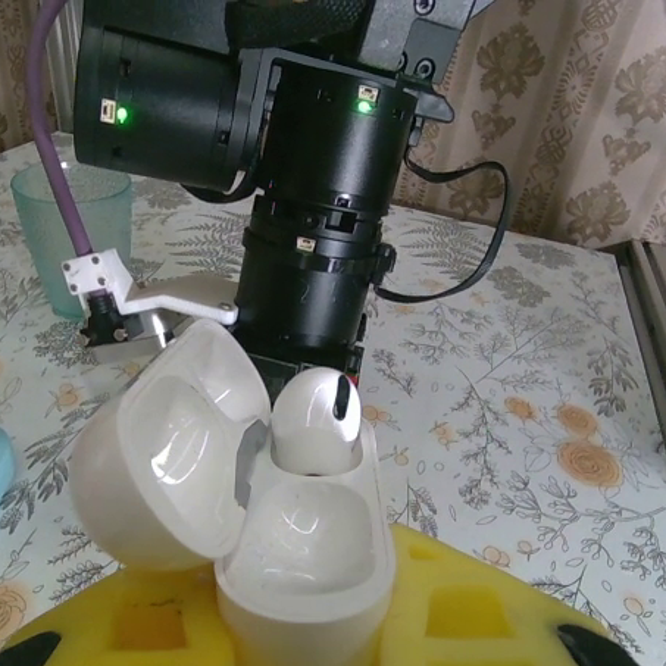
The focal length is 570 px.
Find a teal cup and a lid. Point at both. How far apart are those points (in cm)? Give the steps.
Teal cup: at (108, 216), depth ≈ 37.2 cm
Lid: at (153, 462), depth ≈ 6.1 cm
Difference across the image ≈ 14.8 cm
Depth difference = 37.2 - 6.1 = 31.1 cm
Straight-line distance = √(difference across the image² + depth difference²) = √(14.8² + 31.1²) = 34.4 cm
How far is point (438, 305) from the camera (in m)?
0.49
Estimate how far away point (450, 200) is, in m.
0.70
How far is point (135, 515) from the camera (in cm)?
5.7
